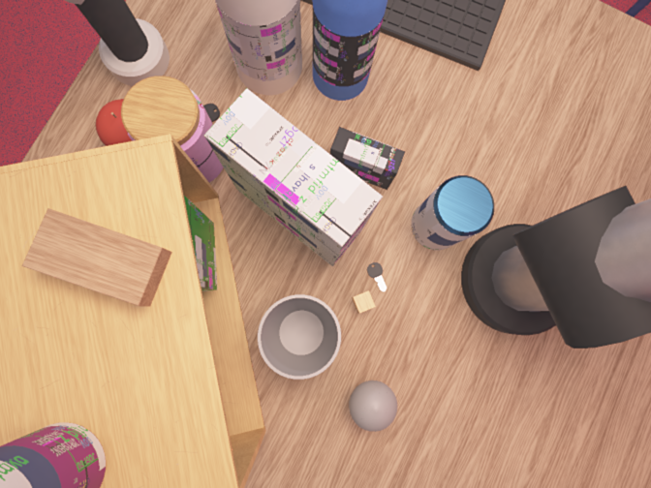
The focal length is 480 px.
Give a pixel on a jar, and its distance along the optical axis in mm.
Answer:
[172, 115], 474 mm

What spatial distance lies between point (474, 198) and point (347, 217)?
15.9cm

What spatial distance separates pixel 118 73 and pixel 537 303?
55.9cm

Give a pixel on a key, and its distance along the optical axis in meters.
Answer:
(377, 274), 0.601 meters

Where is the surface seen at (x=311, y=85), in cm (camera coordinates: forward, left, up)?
(63.8, 1.8, 21.1)

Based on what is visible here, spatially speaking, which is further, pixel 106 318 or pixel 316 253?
pixel 316 253

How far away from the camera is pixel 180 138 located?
47.2cm

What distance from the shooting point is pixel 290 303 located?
525 mm

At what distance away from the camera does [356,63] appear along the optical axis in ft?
1.786

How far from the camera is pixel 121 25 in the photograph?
0.533 meters

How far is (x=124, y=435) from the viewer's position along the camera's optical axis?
0.372 meters

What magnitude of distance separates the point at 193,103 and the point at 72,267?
20.3cm

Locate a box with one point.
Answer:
[367, 157]

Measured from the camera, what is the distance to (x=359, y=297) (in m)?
0.579

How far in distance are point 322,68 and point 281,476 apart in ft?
1.605

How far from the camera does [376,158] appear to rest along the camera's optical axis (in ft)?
1.799

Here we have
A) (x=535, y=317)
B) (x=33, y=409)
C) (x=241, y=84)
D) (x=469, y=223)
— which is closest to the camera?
(x=33, y=409)

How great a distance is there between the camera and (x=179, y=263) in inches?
15.42

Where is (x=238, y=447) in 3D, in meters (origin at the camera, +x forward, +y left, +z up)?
(0.499, 0.090, -0.212)

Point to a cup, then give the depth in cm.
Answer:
(299, 337), 58.7 cm

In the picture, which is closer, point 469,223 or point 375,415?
point 469,223
